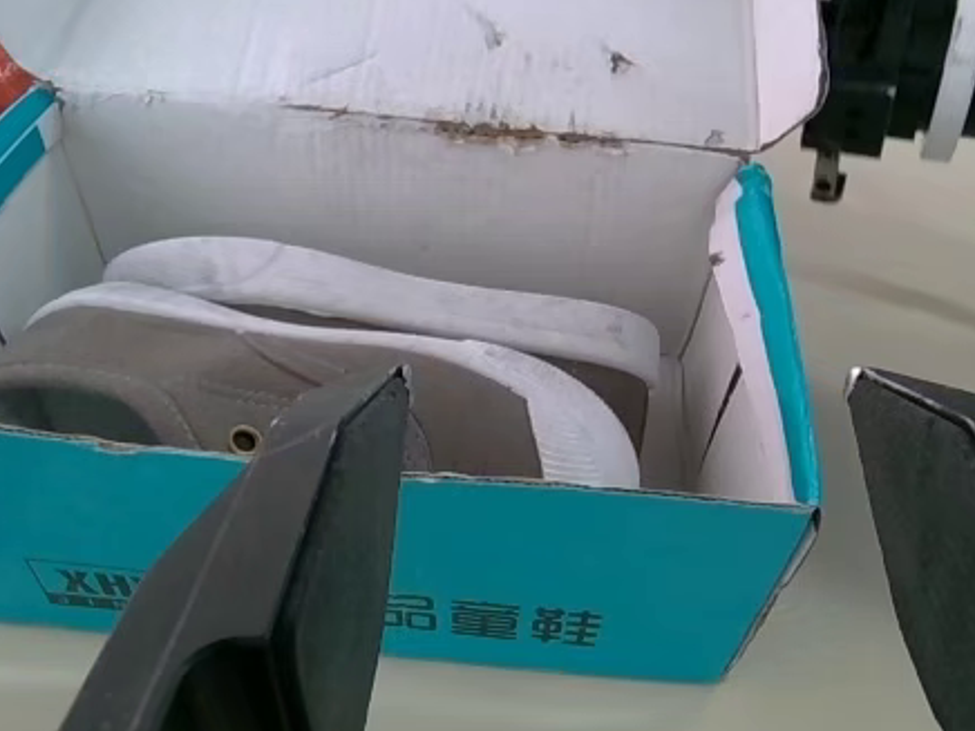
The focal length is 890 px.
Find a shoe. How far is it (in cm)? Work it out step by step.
Location: (600, 343)
Edge pixels: (182, 238), (656, 386)
Apparent size = √((656 - 182)² + (386 - 238)²) = 497 px
True size ≈ 13.8 cm
Distance from the camera = focal length × true size / apparent size = 890 × 13.8 / 497 = 24.7 cm
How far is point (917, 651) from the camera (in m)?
0.09
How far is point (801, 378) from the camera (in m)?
0.20
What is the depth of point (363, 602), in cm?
7.9
